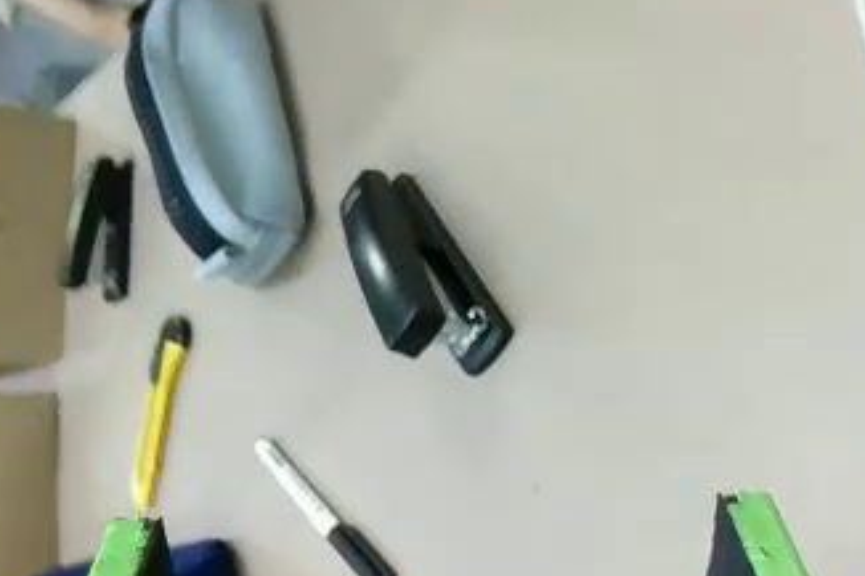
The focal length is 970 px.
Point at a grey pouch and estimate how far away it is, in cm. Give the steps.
Location: (197, 67)
Endpoints: (146, 149), (285, 116)
Size in pixels = √((285 - 146)² + (149 - 116)²) = 143 px
Physical size ≈ 8.8 cm
Distance from the camera = focal length · physical size / size in pixels = 970 · 8.8 / 143 = 59.7 cm
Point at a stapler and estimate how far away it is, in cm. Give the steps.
Location: (425, 293)
Endpoints: (350, 186), (473, 372)
Size in pixels = √((473 - 350)² + (372 - 186)²) = 223 px
Physical size ≈ 10.8 cm
Distance from the camera = focal length · physical size / size in pixels = 970 · 10.8 / 223 = 47.0 cm
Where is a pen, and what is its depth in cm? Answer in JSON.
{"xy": [343, 537], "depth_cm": 50.8}
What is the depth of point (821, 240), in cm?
33.7
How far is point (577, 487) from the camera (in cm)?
40.8
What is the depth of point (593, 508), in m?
0.40
